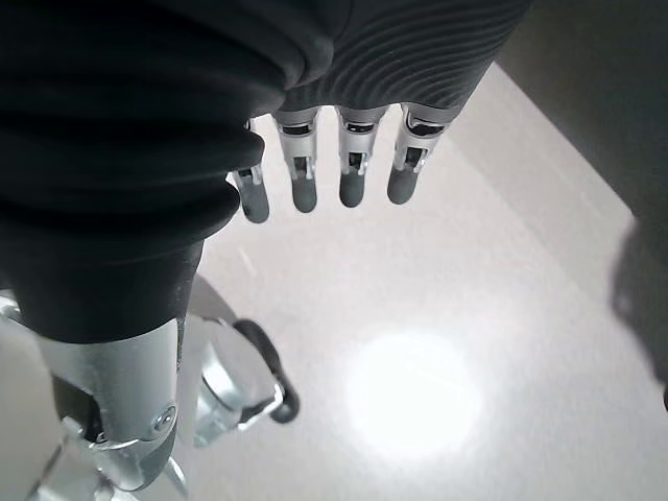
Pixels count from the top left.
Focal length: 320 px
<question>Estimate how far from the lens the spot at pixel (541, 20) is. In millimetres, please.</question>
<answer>621 mm</answer>
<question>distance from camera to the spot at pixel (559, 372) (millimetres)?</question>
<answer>526 mm</answer>
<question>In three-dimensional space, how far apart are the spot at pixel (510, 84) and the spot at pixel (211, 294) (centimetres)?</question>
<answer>68.8 cm</answer>
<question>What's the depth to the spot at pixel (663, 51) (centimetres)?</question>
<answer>58.3 cm</answer>
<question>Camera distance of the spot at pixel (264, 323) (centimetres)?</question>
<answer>58.7 cm</answer>
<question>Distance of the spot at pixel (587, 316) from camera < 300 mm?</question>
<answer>No</answer>
